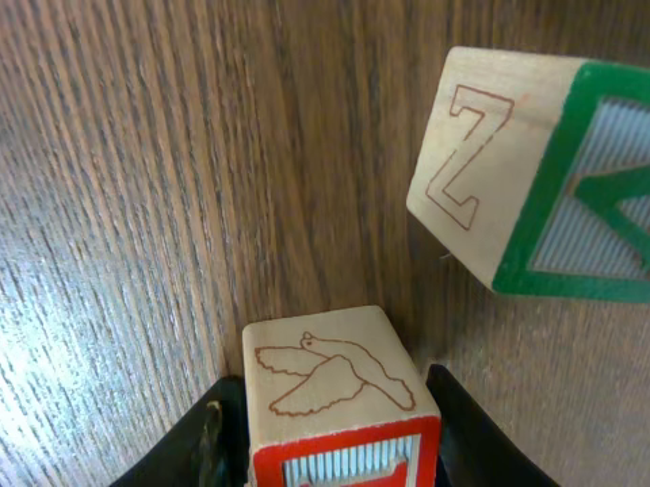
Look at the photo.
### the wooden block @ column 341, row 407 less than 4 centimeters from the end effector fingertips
yes

